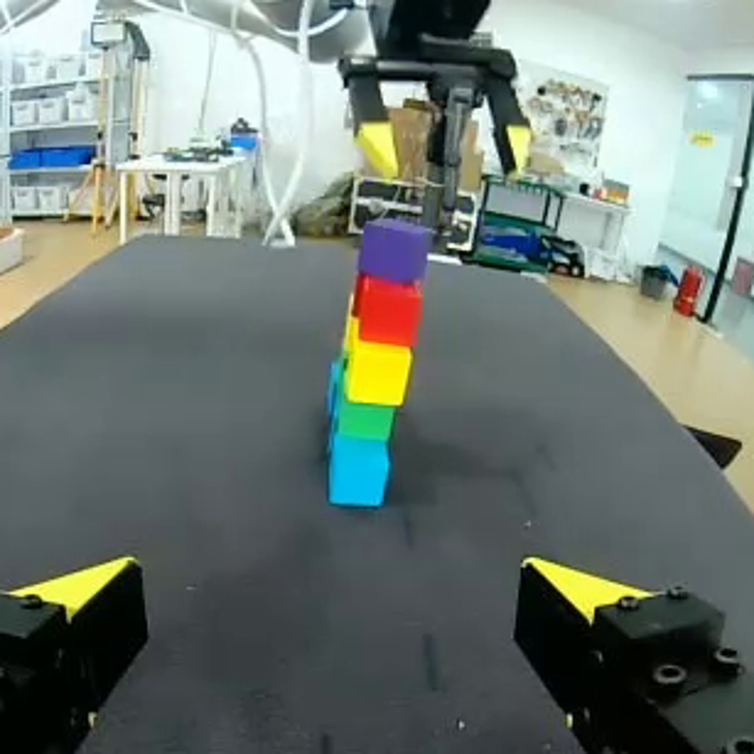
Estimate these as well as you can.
[INFO] the red cube at x=386, y=305 est. width (metres): 0.034
[INFO] depth of the red cube at x=386, y=305 (metres): 0.269
[INFO] sensor-to-green cube at x=364, y=421 distance (metres): 0.288
